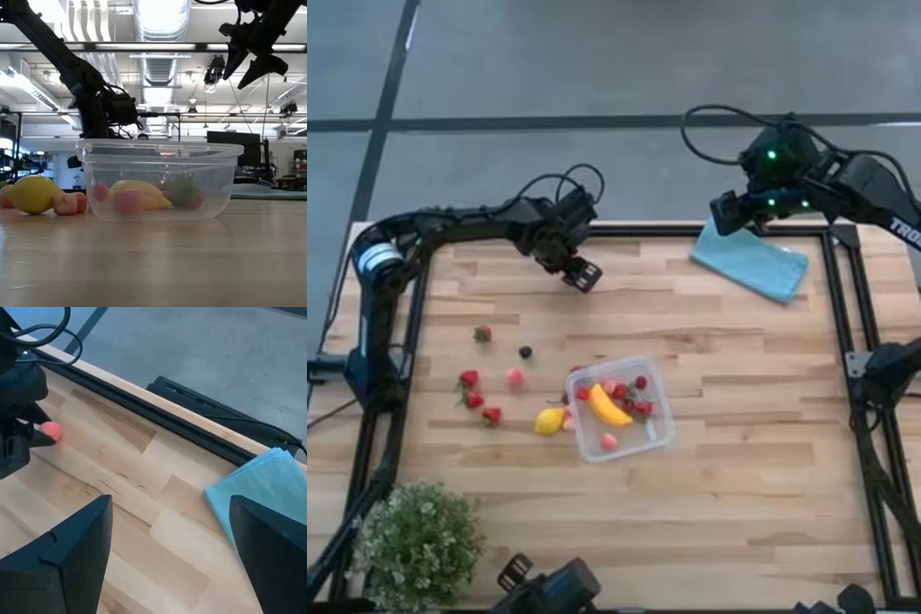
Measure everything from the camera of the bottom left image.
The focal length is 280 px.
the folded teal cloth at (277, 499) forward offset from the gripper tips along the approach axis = 20.2 centimeters
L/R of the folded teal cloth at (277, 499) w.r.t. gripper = Right
